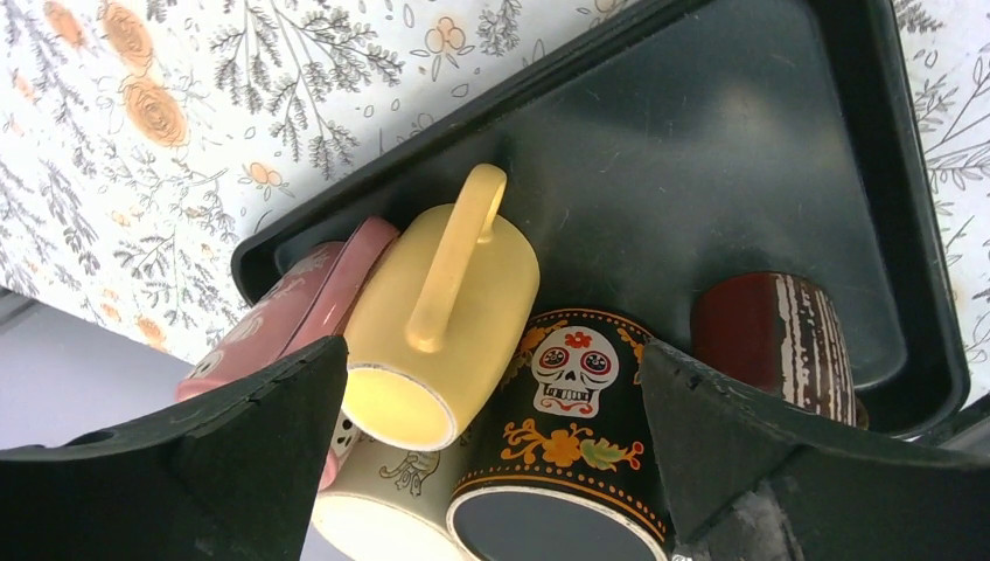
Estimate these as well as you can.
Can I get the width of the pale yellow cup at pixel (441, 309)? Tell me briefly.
I'd estimate 7.0 cm.

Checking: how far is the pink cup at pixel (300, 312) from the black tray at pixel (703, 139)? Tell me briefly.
About 19.6 cm apart.

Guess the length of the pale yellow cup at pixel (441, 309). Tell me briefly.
Around 11.9 cm, longest side.

